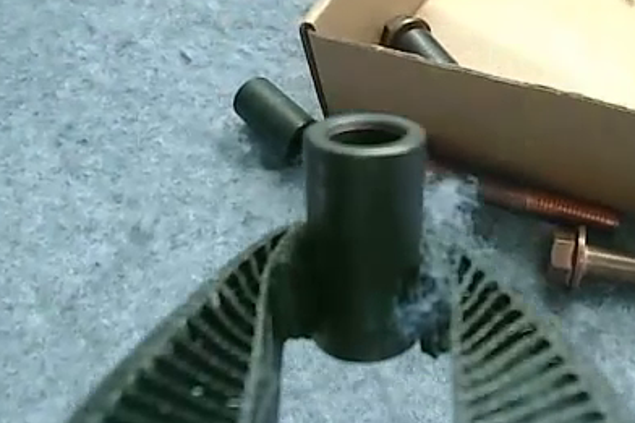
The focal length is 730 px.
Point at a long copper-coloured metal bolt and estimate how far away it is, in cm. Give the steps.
Location: (549, 206)
Edge pixels: (478, 189), (618, 224)
Span in the image = sqrt((618 - 478)**2 + (224 - 189)**2) = 144 px
Physical span ~ 4.5 cm
Depth = focal length * physical span / span in the image = 730 * 4.5 / 144 = 22.8 cm
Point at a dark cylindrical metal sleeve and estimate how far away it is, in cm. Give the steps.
Location: (363, 158)
Edge pixels: (359, 360), (367, 114)
Span in the image = sqrt((367 - 359)**2 + (360 - 114)**2) = 246 px
Physical span ~ 3.7 cm
Depth = focal length * physical span / span in the image = 730 * 3.7 / 246 = 11.0 cm
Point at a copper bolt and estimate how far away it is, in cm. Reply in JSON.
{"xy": [575, 261], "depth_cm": 21.2}
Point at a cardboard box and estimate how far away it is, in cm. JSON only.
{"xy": [553, 12], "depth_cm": 30.6}
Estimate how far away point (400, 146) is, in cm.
10.5
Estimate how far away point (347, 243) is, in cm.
10.7
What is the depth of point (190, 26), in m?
0.33
